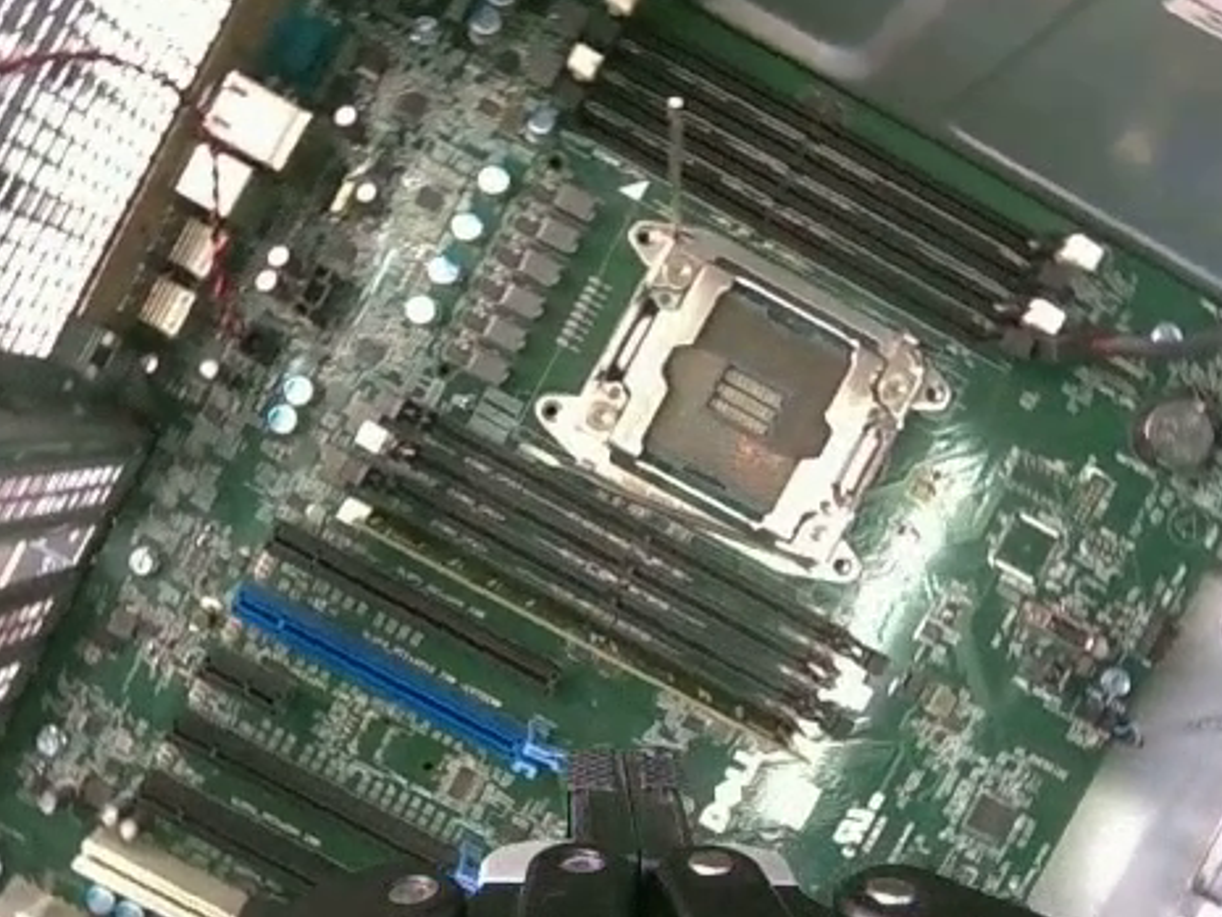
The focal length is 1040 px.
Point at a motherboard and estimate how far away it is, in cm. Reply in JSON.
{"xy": [624, 395], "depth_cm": 29.2}
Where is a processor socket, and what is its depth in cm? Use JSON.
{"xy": [745, 405], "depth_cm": 29.5}
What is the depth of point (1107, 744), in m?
0.30
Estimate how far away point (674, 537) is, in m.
0.29
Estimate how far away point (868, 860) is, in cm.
30.0
